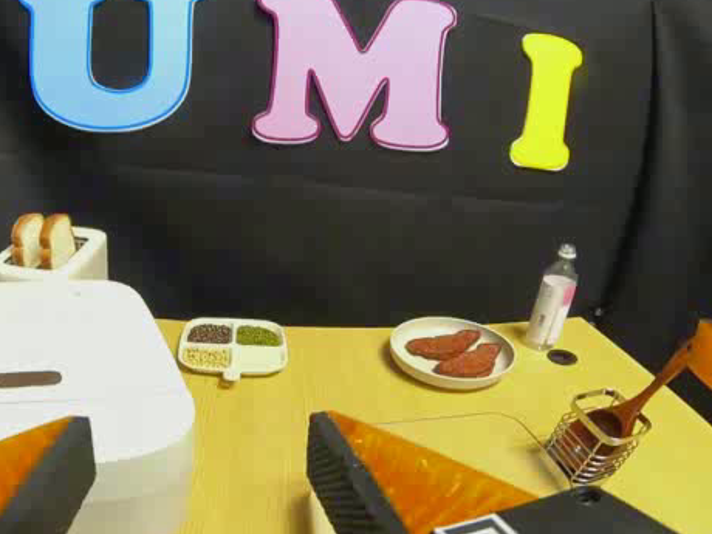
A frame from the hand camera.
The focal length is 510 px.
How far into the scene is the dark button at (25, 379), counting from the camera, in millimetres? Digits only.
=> 289
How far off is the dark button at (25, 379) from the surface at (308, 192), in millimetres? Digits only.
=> 614
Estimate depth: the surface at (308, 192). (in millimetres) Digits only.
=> 832
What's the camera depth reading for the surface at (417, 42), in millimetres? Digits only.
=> 777
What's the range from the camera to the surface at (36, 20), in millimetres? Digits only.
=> 599
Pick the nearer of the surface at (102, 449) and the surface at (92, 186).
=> surface at (102, 449)
